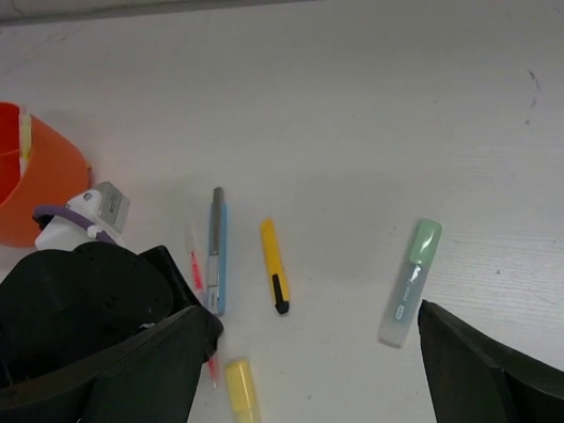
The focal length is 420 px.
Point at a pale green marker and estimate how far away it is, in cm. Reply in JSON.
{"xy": [400, 314], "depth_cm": 38.5}
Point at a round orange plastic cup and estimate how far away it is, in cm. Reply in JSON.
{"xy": [55, 176], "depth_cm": 45.0}
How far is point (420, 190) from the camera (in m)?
0.41
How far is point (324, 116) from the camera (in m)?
0.46
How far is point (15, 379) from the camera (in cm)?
19.0
